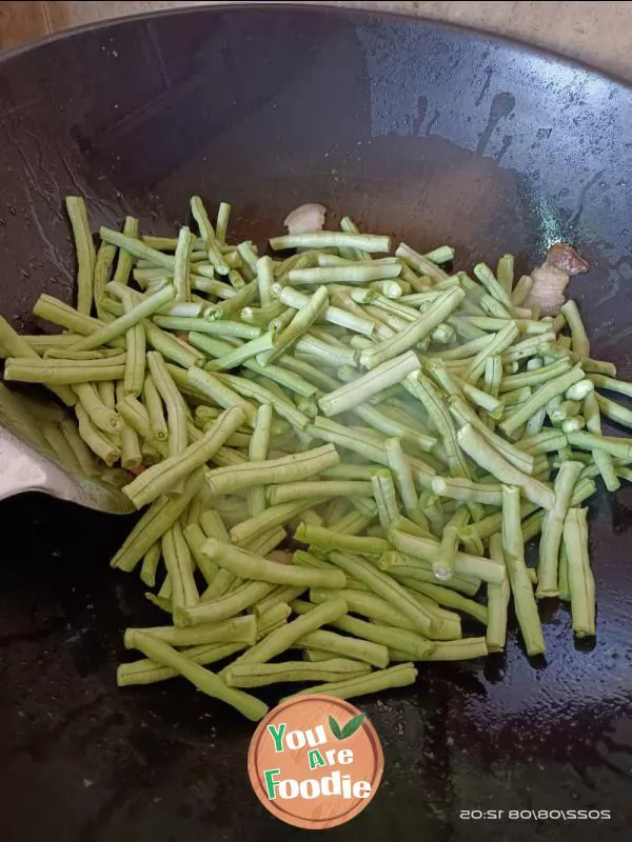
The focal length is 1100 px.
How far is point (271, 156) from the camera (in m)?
0.480
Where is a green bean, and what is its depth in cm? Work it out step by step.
Location: (519, 572)
Endpoints: (505, 487), (534, 654)
Apparent size = √((534 − 505)² + (654 − 487)²) = 169 px
Real size ≈ 5.8 cm
Depth = focal length × real size / apparent size = 1100 × 5.8 / 169 = 37.8 cm
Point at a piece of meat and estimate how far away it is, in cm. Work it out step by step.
Location: (554, 278)
Endpoints: (540, 312), (572, 247)
Apparent size = √((572 − 540)² + (312 − 247)²) = 72 px
Real size ≈ 3.0 cm
Depth = focal length × real size / apparent size = 1100 × 3.0 / 72 = 45.8 cm
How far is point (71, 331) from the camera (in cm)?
42.0
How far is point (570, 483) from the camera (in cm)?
39.3
